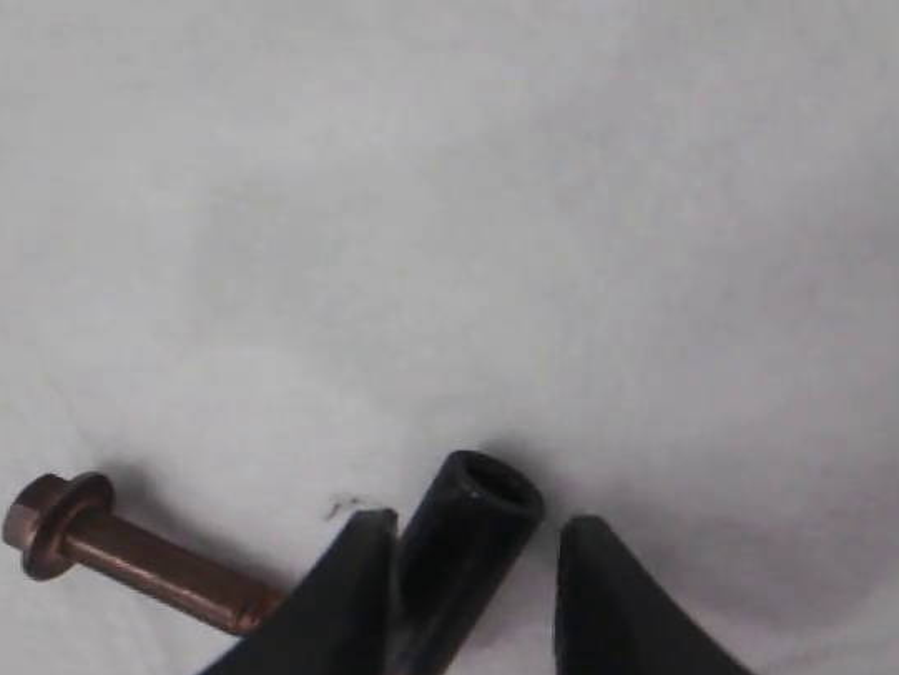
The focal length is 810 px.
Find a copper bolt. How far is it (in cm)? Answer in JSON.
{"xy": [60, 522], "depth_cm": 14.3}
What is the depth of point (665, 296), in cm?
12.5
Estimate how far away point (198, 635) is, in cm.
14.8
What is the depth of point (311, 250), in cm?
13.9
